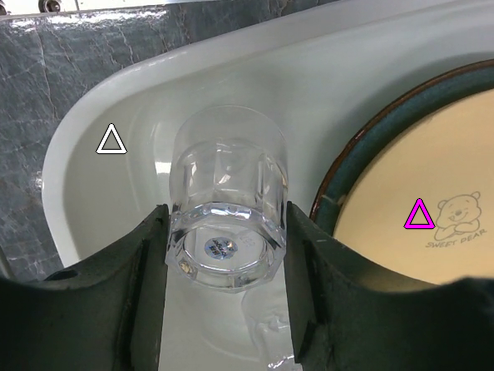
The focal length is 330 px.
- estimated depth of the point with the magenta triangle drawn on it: 0.226 metres
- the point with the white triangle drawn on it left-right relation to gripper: Left
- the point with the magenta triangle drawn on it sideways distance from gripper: Right 0.133 metres
